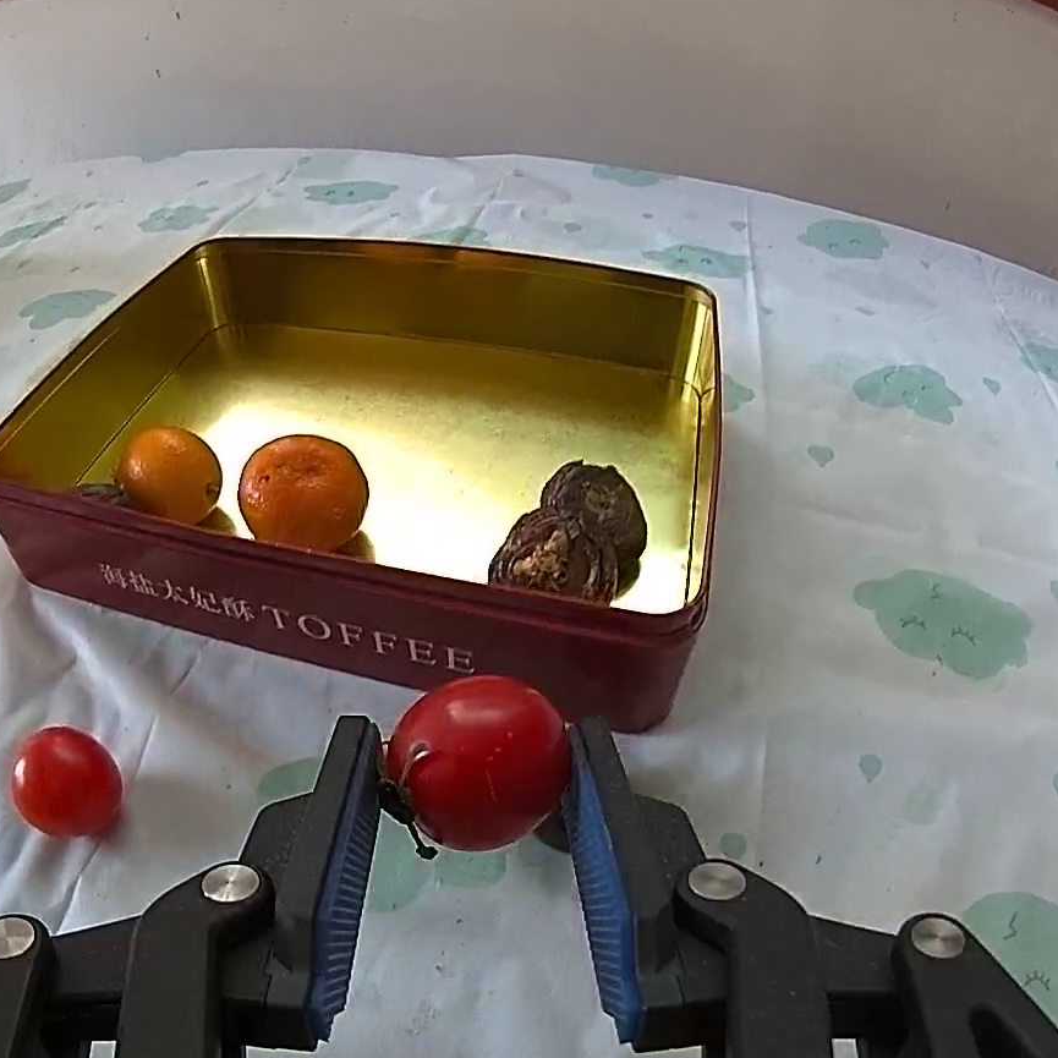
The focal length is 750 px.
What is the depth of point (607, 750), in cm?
10.8
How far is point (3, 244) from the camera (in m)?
0.485
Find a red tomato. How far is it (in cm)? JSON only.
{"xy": [480, 758], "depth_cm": 10.6}
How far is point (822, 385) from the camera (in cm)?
32.1
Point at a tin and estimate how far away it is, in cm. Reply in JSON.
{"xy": [423, 646], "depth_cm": 19.9}
